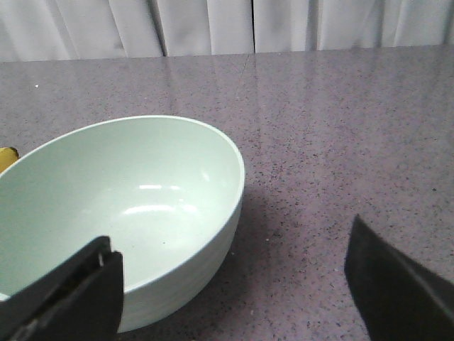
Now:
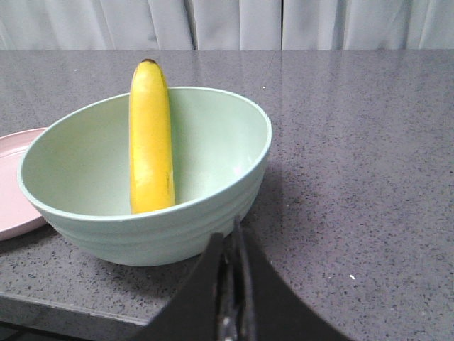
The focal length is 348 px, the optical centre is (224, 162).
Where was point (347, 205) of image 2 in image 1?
[329, 236]
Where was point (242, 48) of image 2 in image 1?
[213, 52]
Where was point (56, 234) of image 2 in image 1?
hidden
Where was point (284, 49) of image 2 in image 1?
[257, 52]
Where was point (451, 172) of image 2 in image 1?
[434, 190]
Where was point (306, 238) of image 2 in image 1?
[288, 279]
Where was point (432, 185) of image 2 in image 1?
[415, 207]
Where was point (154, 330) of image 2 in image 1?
on the gripper
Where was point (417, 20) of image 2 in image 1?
[391, 17]
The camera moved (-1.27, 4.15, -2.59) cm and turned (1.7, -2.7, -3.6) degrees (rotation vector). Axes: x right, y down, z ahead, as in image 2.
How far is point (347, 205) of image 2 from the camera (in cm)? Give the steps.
In image 1: (329, 236)
Lens distortion: small
With the camera's turn undone = (329, 236) rotated by (-1.7, 2.7, 3.6) degrees = (343, 255)
Shift in y = 255 − 205 = 50 px
Pixels from centre = 255 − 162 = 93 px
Depth = (focal length × move down − pixels from centre × move ahead) / shift = (348 × 4.15 − 93 × (-2.59)) / 50 = (1444.2 − (-240.87)) / 50 = 1685.07 / 50 = 33.7 cm
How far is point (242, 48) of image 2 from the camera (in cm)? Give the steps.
In image 1: (213, 52)
Lens distortion: small
With the camera's turn undone = (213, 52) rotated by (-1.7, 2.7, 3.6) degrees = (236, 63)
Shift in y = 63 − 48 = 15 px
Pixels from centre = 63 − 162 = -99 px
Depth = (focal length × move down − pixels from centre × move ahead) / shift = (348 × 4.15 − (-99) × (-2.59)) / 15 = (1444.2 − 256.41) / 15 = 1187.79 / 15 = 79.2 cm
